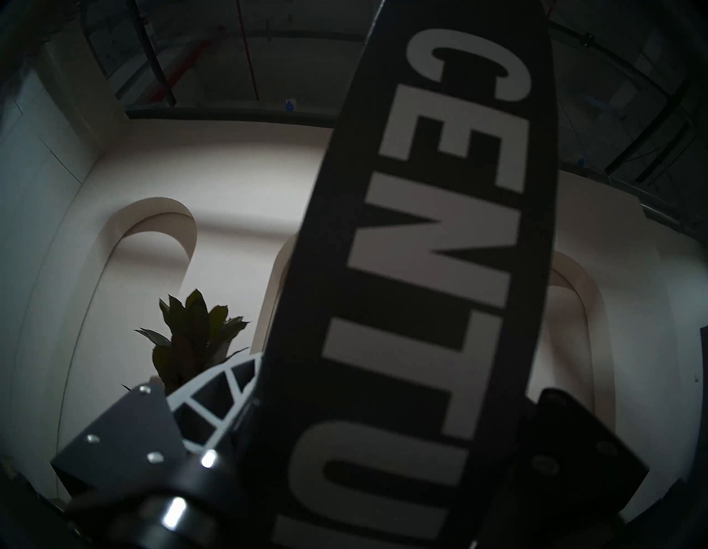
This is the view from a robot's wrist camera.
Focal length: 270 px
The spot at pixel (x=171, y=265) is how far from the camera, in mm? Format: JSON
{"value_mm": 1673}

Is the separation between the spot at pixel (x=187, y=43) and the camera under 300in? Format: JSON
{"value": true}

